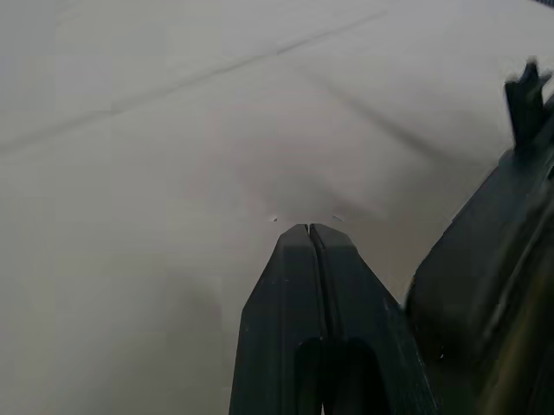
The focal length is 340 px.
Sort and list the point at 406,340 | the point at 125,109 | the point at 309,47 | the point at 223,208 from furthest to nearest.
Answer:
the point at 309,47 > the point at 125,109 > the point at 223,208 > the point at 406,340

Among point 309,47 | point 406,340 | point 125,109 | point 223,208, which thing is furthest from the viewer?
point 309,47

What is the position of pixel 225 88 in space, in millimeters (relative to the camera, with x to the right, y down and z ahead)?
(-35, -84, 234)

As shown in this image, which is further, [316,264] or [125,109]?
[125,109]

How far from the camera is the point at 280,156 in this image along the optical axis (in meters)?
0.196

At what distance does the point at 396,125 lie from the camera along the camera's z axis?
23.8cm

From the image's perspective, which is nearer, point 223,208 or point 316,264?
point 316,264

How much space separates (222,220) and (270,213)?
0.024 m

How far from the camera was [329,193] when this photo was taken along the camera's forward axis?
0.184 meters

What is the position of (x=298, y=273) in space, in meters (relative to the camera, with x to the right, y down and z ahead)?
(0.004, 0.013, 0.068)

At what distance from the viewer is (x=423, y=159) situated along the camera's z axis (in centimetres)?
21.9

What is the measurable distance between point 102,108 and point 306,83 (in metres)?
0.142

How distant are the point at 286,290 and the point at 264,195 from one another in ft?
0.370

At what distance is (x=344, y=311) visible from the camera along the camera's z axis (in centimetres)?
6.1

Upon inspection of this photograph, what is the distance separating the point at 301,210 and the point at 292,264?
0.104 meters

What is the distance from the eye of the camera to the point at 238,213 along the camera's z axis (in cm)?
16.5

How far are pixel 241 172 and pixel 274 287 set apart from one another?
123mm

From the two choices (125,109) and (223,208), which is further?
(125,109)

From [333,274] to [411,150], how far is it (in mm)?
179

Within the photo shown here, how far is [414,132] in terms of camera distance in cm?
23.6

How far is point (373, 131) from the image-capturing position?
22.9 centimetres

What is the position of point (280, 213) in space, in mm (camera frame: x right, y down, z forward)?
(2, 1, 170)

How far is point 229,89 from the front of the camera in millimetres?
234
